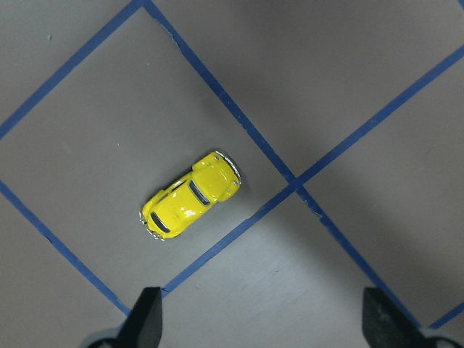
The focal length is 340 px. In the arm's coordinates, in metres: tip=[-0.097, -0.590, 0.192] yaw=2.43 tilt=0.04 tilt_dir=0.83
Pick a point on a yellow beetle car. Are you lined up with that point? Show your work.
Yellow beetle car: at (213, 180)
Spot straight below the gripper: (246, 199)
Offset right in the image ≈ -0.033 m
Offset up in the image ≈ 0.026 m
Image right, in the arm's axes = (cos(yaw), sin(yaw)) = (cos(2.43), sin(2.43)) = (-0.757, 0.653)
Image up, in the arm's axes = (-sin(yaw), cos(yaw)) = (-0.653, -0.757)
Move = offset right * image right + offset up * image up = -0.033 * (-0.757, 0.653) + 0.026 * (-0.653, -0.757) = (0.008, -0.041) m
Goal = tip + move = (-0.097, -0.590) + (0.008, -0.041) = (-0.089, -0.631) m
Distance to move = sqrt(0.008^2 + (-0.041)^2) = 0.042 m
Lined up (within 0.02 m)? 0.042 >= 0.02, so no
